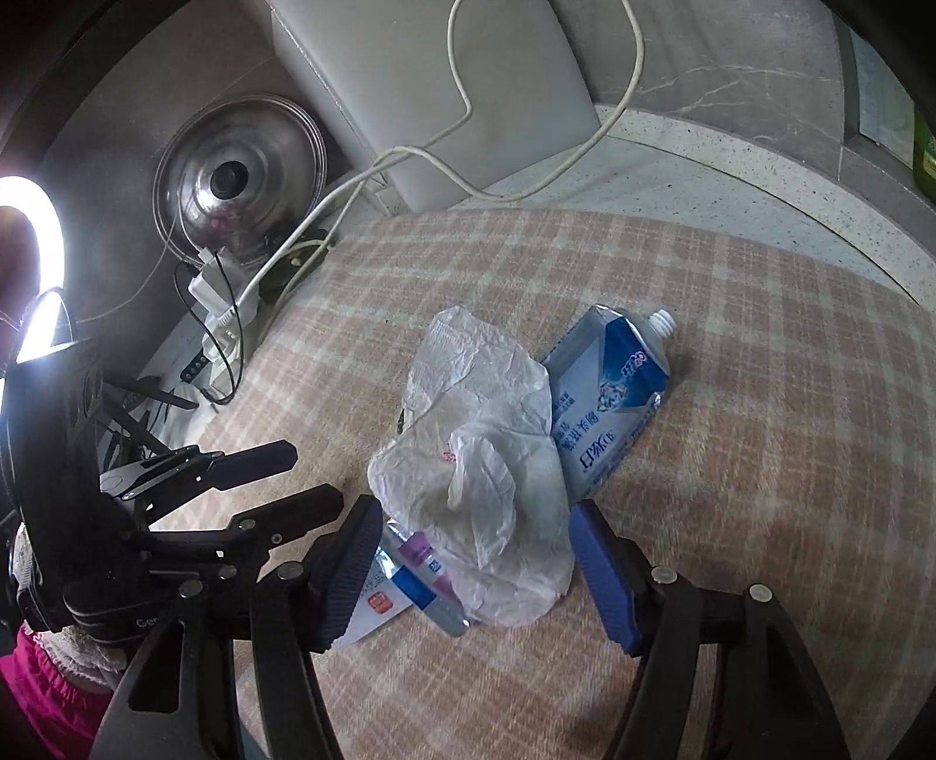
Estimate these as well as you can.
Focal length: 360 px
Input: Would taping a card over the right half of the image leave the metal pot lid mostly uncovered?
Output: yes
Input: Sorting the image centre and the metal pot lid by x descending, which comes first, the object or the centre?
Output: the centre
